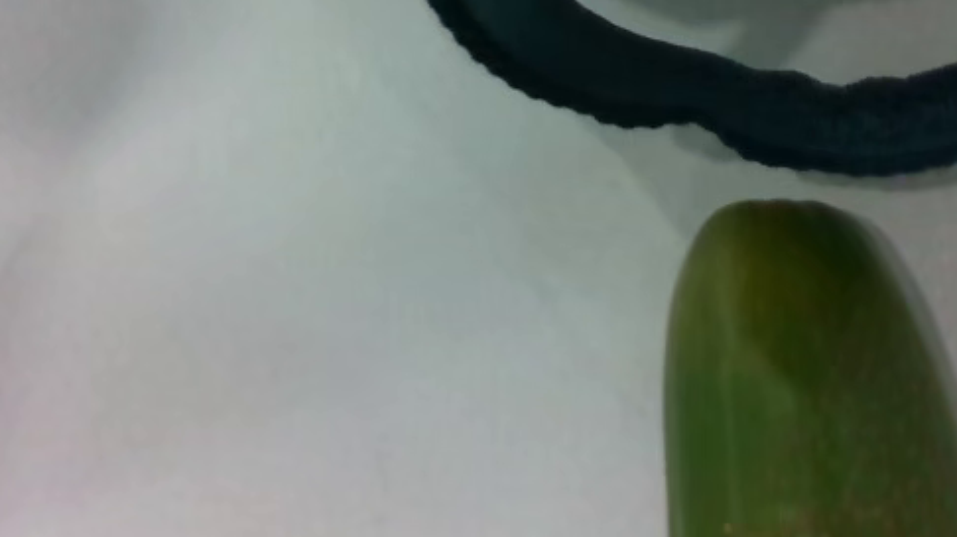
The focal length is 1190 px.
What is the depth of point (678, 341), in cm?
20.3
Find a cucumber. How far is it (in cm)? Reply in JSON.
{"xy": [824, 500], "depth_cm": 17.4}
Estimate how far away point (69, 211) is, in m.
0.253
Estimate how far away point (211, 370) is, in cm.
23.7
